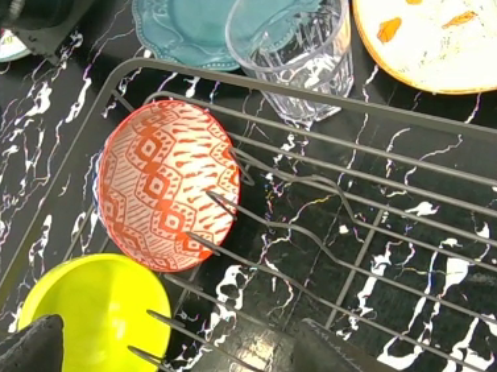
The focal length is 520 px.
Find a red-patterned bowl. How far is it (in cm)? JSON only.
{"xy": [168, 156], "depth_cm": 39.8}
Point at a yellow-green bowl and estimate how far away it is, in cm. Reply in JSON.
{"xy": [100, 294], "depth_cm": 37.3}
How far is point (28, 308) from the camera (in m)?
0.334
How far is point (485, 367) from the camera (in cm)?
31.8
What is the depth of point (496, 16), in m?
0.363
